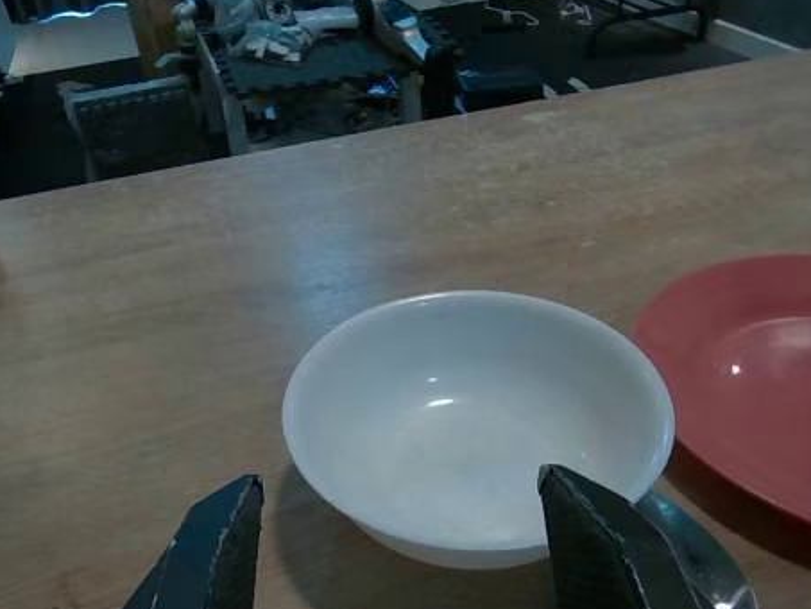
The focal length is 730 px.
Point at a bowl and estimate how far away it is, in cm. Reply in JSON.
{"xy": [428, 407], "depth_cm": 33.6}
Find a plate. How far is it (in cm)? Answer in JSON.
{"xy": [781, 353], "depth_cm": 35.5}
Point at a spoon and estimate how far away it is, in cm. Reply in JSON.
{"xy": [715, 572], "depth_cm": 26.4}
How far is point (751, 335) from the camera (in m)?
0.366
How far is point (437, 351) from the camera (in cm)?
34.2
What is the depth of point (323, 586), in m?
0.288
